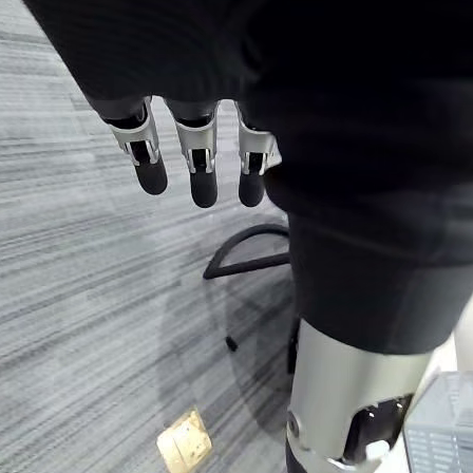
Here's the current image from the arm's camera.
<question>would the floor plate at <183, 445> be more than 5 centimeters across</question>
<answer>yes</answer>
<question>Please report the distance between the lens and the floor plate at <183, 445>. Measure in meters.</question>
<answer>Somewhere near 0.718 meters.</answer>
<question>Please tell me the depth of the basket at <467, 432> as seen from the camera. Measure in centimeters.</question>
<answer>Estimated at 59.1 centimeters.</answer>
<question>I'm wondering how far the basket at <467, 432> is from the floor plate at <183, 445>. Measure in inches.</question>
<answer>Approximately 22.8 inches.</answer>
